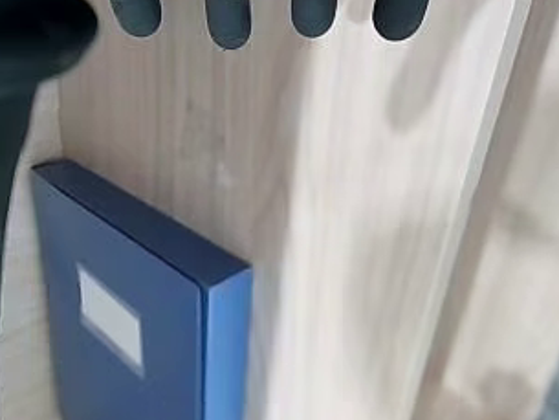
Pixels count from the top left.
**Question:** What's the distance from my viewpoint to the surface at (299, 277)? (Unit: inches) Round it.
**Answer:** 14 inches.

**Question:** Tell me how far into the scene the surface at (420, 136) sits, measured from the camera. (Unit: inches) Round it.
**Answer:** 11 inches.

**Question:** I want to know how far the surface at (241, 138) is from the camera. (Unit: inches) Round it.
**Answer:** 14 inches.

**Question:** what depth is the surface at (433, 272) at
(Unit: inches) Round it.
**Answer:** 12 inches.

**Question:** Depth of the surface at (482, 369) from the viewer? (Unit: inches) Round it.
**Answer:** 30 inches.

